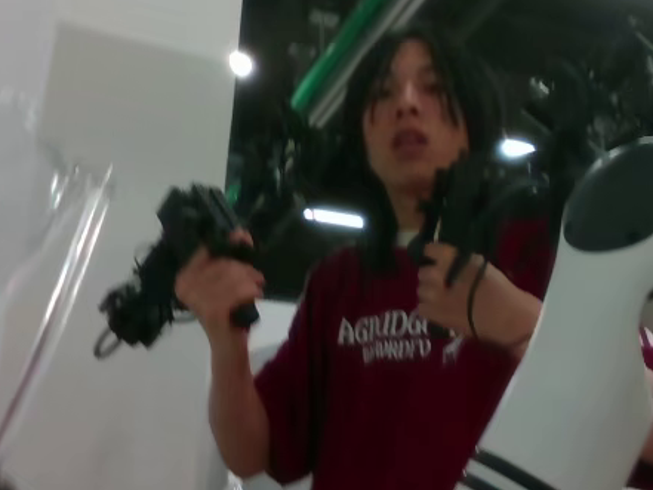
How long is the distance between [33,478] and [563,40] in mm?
4428

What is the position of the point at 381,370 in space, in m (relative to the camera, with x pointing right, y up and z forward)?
(0.066, -0.151, 1.084)

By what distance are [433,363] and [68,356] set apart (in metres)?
0.952

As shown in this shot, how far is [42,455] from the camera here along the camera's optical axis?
1721 millimetres

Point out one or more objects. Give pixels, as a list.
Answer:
- curved clear lens (2, 283)
- white robot arm segment (594, 344)

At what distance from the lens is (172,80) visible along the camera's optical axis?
6.386 feet

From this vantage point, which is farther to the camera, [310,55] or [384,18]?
[310,55]

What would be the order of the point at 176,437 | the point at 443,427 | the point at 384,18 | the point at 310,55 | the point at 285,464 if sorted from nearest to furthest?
the point at 443,427 → the point at 285,464 → the point at 176,437 → the point at 384,18 → the point at 310,55

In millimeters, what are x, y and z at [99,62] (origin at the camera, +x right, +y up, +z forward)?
(-473, 382, 1902)

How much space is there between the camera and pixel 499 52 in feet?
18.005

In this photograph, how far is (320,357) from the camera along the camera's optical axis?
117.8cm

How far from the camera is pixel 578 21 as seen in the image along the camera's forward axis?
5.143 m

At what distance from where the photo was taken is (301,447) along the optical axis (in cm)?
118.1

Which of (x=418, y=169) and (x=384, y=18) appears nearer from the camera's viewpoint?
(x=418, y=169)

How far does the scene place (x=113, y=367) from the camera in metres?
1.801

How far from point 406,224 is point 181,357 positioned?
2.673ft

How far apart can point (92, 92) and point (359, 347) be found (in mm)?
1020

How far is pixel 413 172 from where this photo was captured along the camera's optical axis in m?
1.156
